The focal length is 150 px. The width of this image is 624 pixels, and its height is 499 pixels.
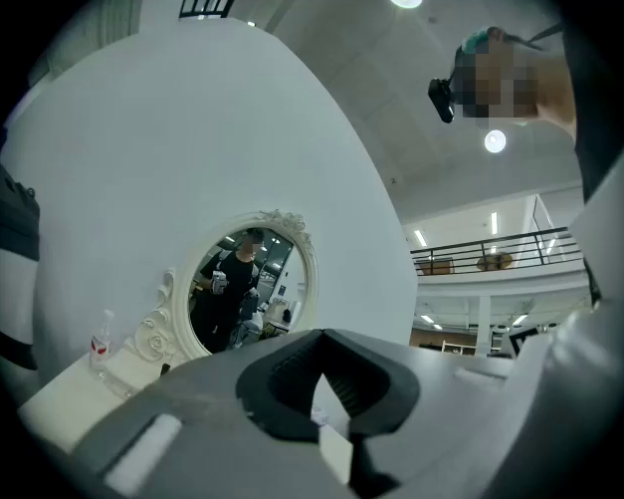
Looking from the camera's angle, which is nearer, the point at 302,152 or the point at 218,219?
the point at 218,219

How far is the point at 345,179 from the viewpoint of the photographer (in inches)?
39.18

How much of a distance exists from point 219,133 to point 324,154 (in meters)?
0.640

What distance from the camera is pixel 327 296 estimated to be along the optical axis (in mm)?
719

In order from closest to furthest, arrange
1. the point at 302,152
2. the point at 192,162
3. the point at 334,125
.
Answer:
the point at 192,162
the point at 302,152
the point at 334,125

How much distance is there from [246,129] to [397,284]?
1556 mm

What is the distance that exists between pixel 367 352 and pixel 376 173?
5.497ft

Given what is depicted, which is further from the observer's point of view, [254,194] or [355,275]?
[355,275]

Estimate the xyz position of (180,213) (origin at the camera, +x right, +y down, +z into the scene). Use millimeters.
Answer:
(-467, -129, 434)

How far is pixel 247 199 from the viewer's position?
57.2 cm

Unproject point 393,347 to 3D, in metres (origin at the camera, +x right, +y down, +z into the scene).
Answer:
(0.046, 0.056, 0.070)

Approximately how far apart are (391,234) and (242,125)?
138.4 centimetres

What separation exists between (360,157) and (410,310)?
5.355 feet

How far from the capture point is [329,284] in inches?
29.17

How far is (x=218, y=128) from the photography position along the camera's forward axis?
0.523 m

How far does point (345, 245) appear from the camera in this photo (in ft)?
2.836

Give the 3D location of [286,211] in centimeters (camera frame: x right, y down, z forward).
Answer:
(-11.7, -17.1, 66.5)

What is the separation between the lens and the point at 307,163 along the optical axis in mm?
792

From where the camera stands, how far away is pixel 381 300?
1.026 meters

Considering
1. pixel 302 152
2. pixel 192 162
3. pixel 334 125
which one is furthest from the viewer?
pixel 334 125

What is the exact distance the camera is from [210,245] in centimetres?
46.9

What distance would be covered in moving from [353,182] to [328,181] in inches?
11.16

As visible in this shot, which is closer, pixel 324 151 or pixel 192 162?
pixel 192 162
